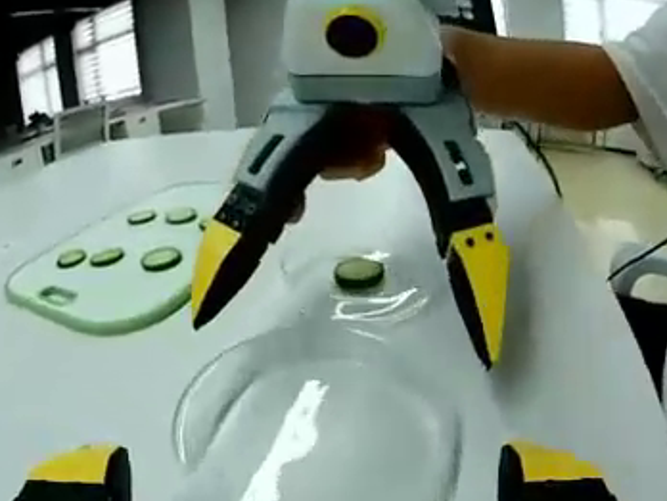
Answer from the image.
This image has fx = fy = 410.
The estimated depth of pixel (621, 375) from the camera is 6.2 inches.
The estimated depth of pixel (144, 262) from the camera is 11.1 inches.
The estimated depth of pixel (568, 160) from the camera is 145.8 inches.
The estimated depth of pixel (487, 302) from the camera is 5.9 inches.
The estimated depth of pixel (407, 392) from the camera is 6.7 inches.
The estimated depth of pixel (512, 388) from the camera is 6.5 inches.
